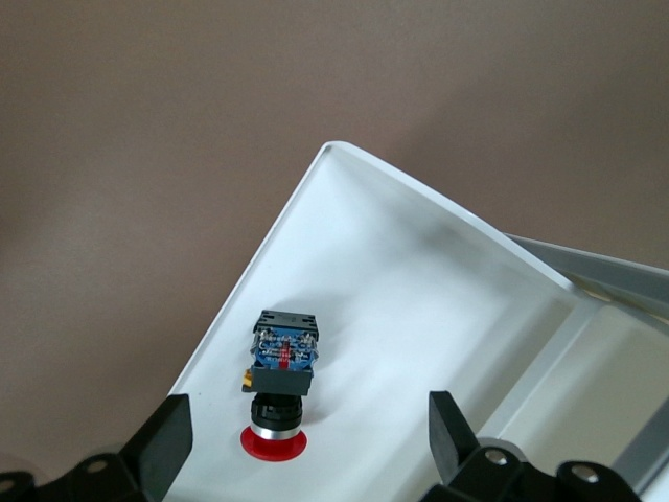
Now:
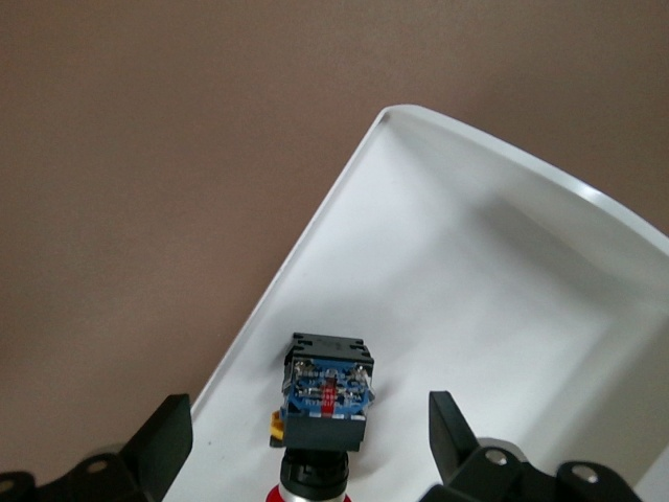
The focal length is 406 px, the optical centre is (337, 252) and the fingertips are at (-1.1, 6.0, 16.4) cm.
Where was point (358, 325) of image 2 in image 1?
[310, 304]
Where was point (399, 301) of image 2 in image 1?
[343, 286]
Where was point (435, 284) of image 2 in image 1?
[370, 274]
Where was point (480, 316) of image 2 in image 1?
[407, 298]
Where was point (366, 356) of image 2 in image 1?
[313, 326]
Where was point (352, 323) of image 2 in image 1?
[306, 302]
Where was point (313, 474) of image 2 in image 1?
[273, 411]
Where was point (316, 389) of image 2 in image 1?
[275, 350]
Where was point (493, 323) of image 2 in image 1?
[417, 303]
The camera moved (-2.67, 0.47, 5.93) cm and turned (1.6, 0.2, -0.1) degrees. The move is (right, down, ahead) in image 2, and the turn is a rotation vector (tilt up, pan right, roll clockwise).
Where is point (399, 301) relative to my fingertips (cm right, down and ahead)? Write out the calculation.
Match in image 1: (343, 286)
Lens distortion: small
Without the rotation = (343, 286) rotated by (-1.6, -0.2, 0.1) degrees = (342, 297)
Shift in x = 342 - 399 = -57 px
Pixels from centre = 342 - 337 = 5 px
Depth = (focal length * move right - pixels from centre * move ahead) / shift = (406 * (-2.67) - 5 * 5.93) / (-57) = (-1084.02 - 29.65) / (-57) = -1113.67 / (-57) = 19.5 cm
Right of the camera = (x - centre x) * depth / focal length = (399 - 337) * 19.5 / 406 = 3.0 cm
Down from the camera = (y - centre y) * depth / focal length = (301 - 252) * 19.5 / 406 = 2.4 cm
From the fingertips = (right, down, depth) - fingertips = (3.0, 2.4, 19.5) - (-1.1, 6.0, 16.4) = (4.1, -3.6, 3.1) cm
Between the fingers? no
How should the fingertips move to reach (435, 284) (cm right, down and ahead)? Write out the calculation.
Match in image 1: (370, 274)
Lens distortion: small
Without the rotation = (370, 274) rotated by (-1.6, -0.2, 0.1) degrees = (369, 285)
Shift in x = 369 - 435 = -66 px
Pixels from centre = 369 - 337 = 32 px
Depth = (focal length * move right - pixels from centre * move ahead) / shift = (406 * (-2.67) - 32 * 5.93) / (-66) = (-1084.02 - 189.76) / (-66) = -1273.78 / (-66) = 19.3 cm
Right of the camera = (x - centre x) * depth / focal length = (435 - 337) * 19.3 / 406 = 4.7 cm
Down from the camera = (y - centre y) * depth / focal length = (284 - 252) * 19.3 / 406 = 1.5 cm
From the fingertips = (right, down, depth) - fingertips = (4.7, 1.5, 19.3) - (-1.1, 6.0, 16.4) = (5.8, -4.5, 2.9) cm
Between the fingers? no
